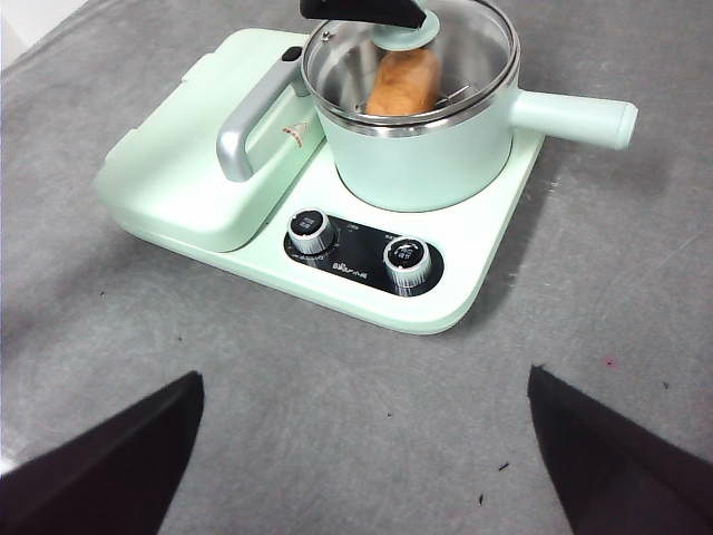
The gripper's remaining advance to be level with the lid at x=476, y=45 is twelve inches.
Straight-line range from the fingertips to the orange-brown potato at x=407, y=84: twelve inches.
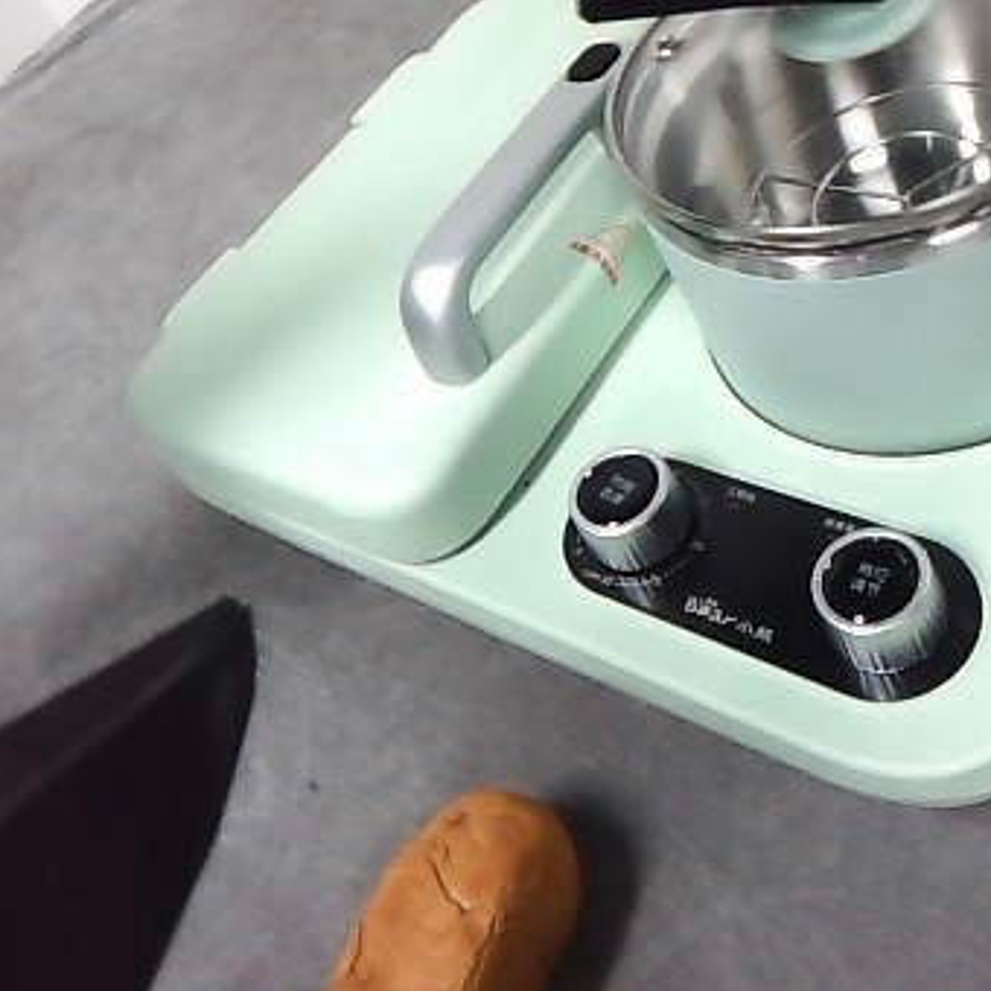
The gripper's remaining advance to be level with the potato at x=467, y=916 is seven inches.
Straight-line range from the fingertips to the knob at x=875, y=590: nine inches.
